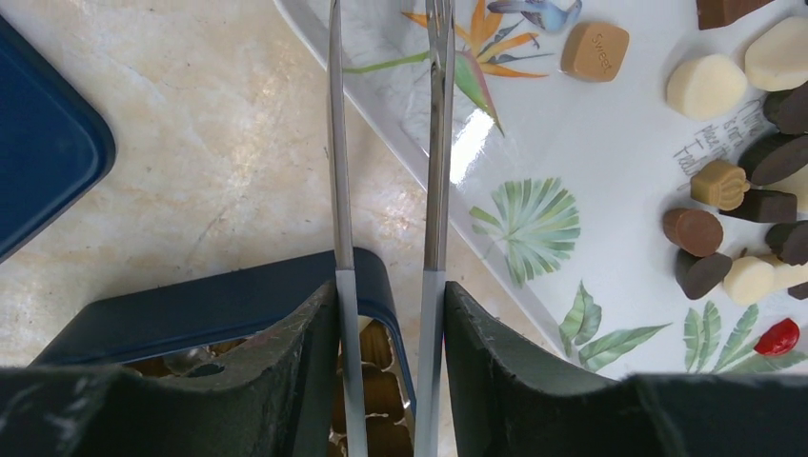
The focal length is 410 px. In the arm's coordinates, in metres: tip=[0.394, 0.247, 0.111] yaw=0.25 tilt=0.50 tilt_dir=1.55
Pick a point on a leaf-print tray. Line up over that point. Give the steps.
Leaf-print tray: at (579, 156)
Spot straight below the gripper: (372, 207)
Gap right in the picture ≈ 0.114 m
Gap up in the picture ≈ 0.029 m
Picture right, in the arm's axes = (cos(yaw), sin(yaw)) = (cos(0.25), sin(0.25)) = (0.969, 0.247)
Picture up, in the arm's axes = (-sin(yaw), cos(yaw)) = (-0.247, 0.969)
Move = gap right × picture right + gap up × picture up = 0.114 × (0.969, 0.247) + 0.029 × (-0.247, 0.969) = (0.103, 0.056) m
Goal = tip + move = (0.394, 0.247) + (0.103, 0.056) = (0.497, 0.303) m
Distance to move = √(0.103² + 0.056²) = 0.117 m
Lined up before the move (within 0.02 m)? 0.117 ≥ 0.02, so no
